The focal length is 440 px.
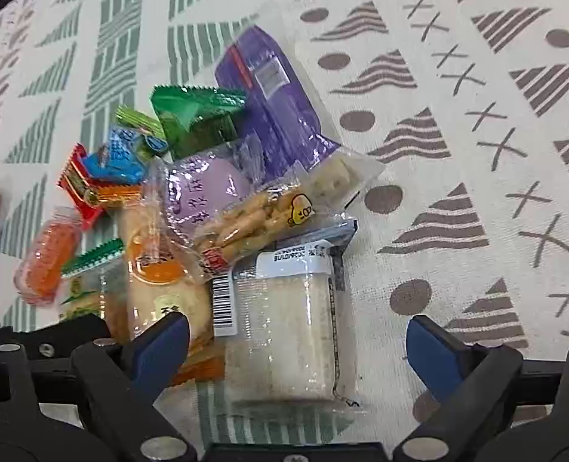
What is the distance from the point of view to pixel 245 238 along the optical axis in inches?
6.78

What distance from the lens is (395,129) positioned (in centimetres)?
20.5

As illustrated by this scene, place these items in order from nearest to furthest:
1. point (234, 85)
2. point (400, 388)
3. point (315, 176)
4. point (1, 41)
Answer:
point (400, 388)
point (315, 176)
point (234, 85)
point (1, 41)

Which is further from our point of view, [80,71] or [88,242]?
[80,71]

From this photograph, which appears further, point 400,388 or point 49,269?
point 49,269

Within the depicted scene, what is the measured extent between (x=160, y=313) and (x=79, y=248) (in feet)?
0.35

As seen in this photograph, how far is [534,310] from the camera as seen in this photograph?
0.15m

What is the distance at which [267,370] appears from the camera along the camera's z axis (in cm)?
16.4

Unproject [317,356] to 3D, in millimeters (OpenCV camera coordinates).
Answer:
(12, 46, 159)

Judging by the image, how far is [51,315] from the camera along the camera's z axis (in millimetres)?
243

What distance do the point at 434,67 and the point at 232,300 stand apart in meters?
0.15

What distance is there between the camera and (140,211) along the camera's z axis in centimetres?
20.5

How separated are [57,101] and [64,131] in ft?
0.15

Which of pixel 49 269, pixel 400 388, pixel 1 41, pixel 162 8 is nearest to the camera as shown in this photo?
pixel 400 388

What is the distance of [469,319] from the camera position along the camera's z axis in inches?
6.17

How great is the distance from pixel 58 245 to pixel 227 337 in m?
0.14

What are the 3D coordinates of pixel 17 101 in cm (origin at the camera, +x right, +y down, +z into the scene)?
(-26.4, -12.4, 36.9)

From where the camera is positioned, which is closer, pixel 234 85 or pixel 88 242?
pixel 234 85

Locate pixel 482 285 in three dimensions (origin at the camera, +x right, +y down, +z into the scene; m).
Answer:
(0.076, 0.021, 0.160)

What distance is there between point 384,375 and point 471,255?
5.8 cm

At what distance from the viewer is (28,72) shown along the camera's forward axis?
0.39 meters

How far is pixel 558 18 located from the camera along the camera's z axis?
0.617ft

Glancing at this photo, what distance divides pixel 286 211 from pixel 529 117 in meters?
0.12
